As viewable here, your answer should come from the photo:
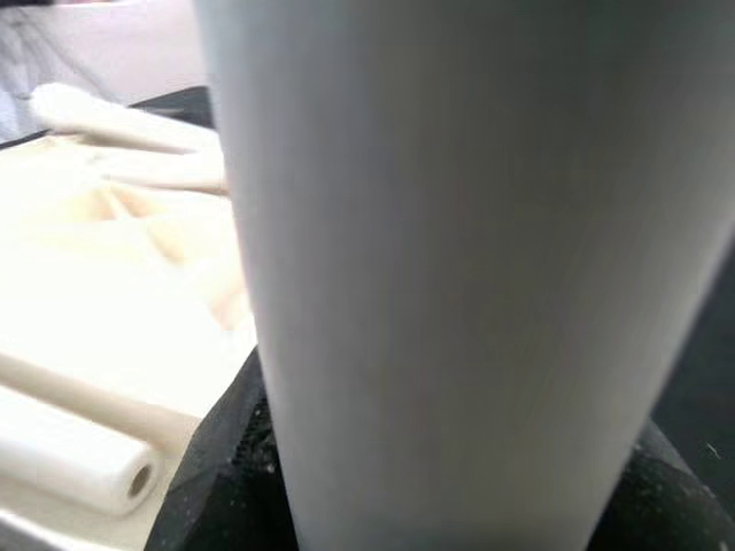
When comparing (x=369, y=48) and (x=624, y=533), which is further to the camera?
(x=624, y=533)

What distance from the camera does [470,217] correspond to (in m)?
0.046

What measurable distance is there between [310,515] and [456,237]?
0.134 feet

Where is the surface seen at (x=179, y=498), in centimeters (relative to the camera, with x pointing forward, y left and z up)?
(5.8, 2.4, -2.8)

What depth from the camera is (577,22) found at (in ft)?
0.124

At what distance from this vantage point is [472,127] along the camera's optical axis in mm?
43

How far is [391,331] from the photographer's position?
0.172 feet

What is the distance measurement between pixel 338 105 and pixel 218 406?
0.048 meters

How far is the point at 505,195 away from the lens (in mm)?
45

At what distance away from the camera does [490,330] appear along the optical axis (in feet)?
0.165

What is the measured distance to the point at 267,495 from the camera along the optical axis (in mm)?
61

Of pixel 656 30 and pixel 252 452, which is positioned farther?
pixel 252 452

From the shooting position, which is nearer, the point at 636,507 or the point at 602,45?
the point at 602,45

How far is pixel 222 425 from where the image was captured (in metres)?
0.065

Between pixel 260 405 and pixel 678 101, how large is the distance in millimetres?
61

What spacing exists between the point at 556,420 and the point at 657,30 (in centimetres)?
4.2

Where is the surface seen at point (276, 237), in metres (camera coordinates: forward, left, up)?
(0.054, 0.011, 0.004)

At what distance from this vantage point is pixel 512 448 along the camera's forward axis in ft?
0.188

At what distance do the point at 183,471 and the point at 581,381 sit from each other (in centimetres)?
5.2

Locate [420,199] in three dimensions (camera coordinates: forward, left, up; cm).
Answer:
(4.6, -0.5, 0.7)
